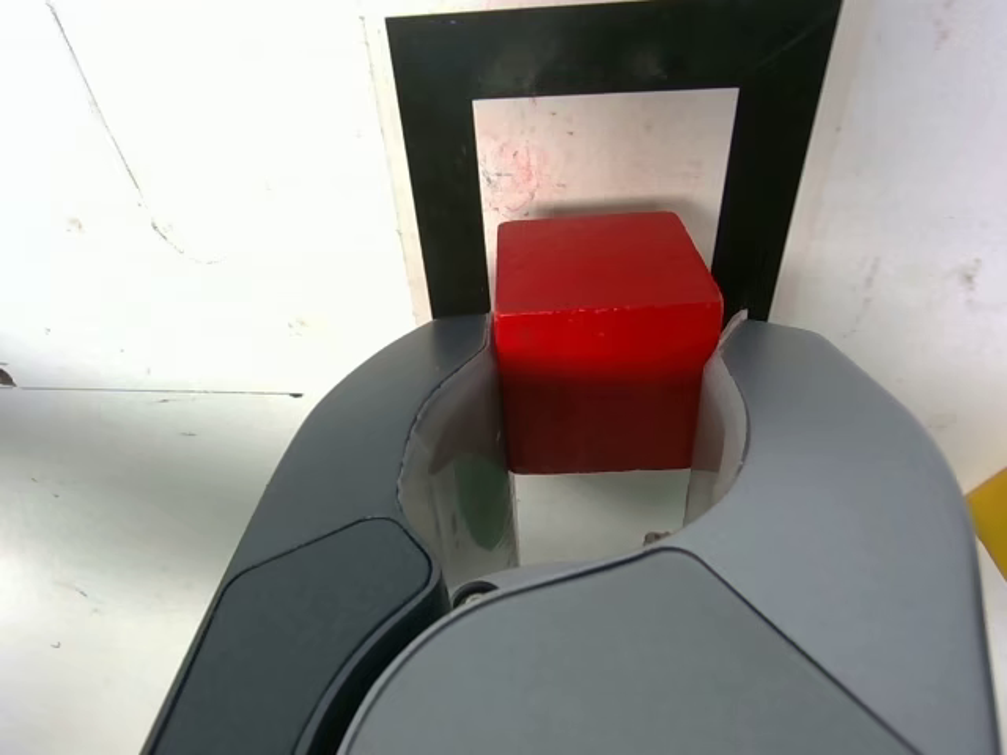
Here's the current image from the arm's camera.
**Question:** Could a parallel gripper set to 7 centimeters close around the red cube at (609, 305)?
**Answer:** yes

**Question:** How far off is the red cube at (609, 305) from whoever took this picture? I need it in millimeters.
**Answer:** ~105 millimeters

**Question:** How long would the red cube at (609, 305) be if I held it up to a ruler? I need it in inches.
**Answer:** ~2.2 inches

